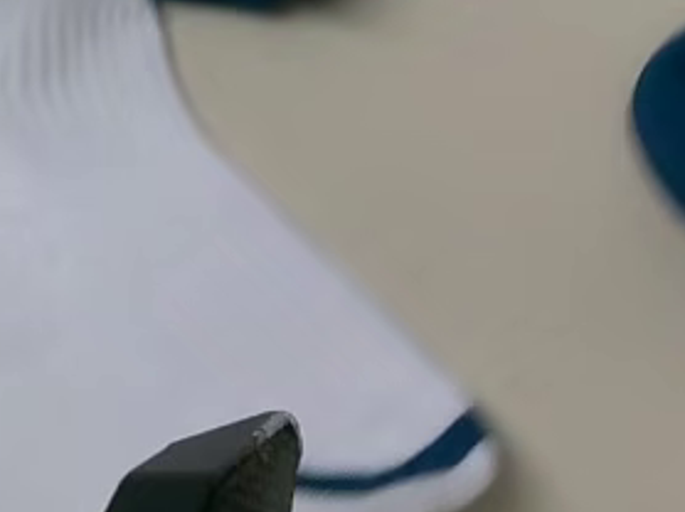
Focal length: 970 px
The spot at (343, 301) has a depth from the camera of 18.3 cm.
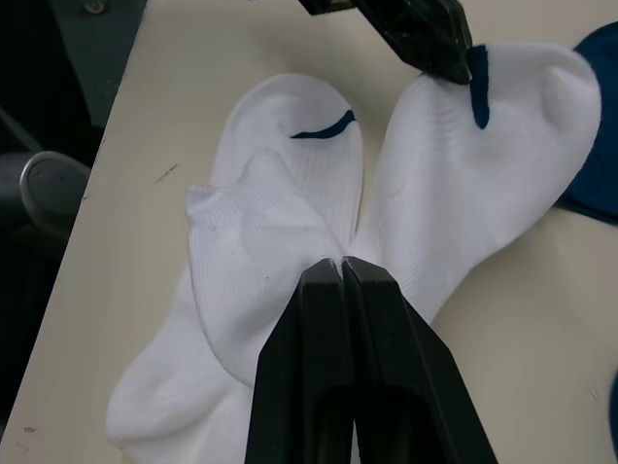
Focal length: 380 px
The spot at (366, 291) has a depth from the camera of 7.3 cm.
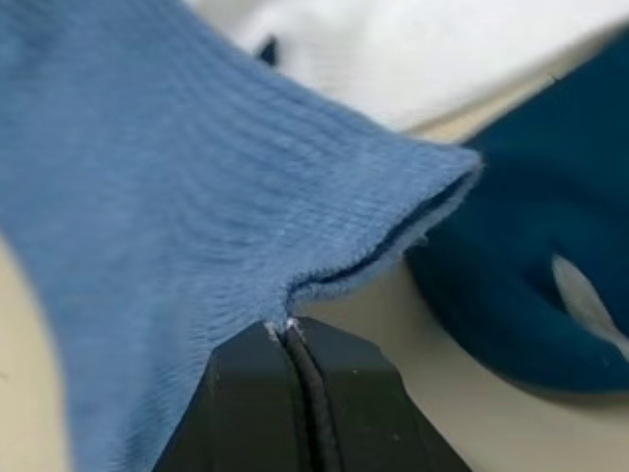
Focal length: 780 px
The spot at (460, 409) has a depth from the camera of 16.4 cm.
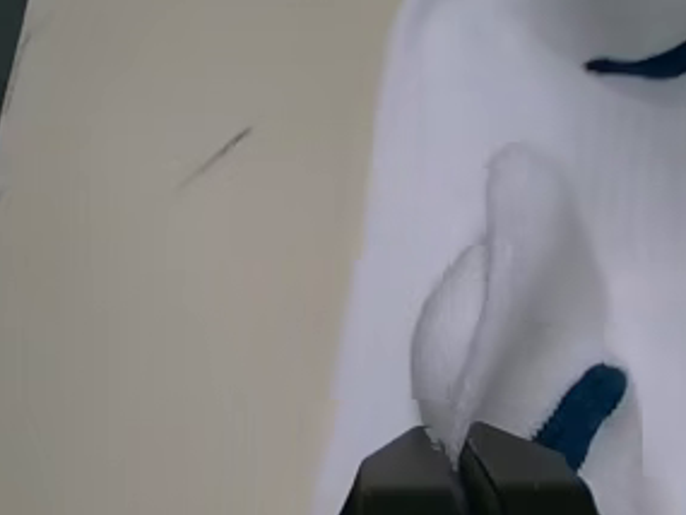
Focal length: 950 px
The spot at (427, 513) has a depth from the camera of 7.1 cm.
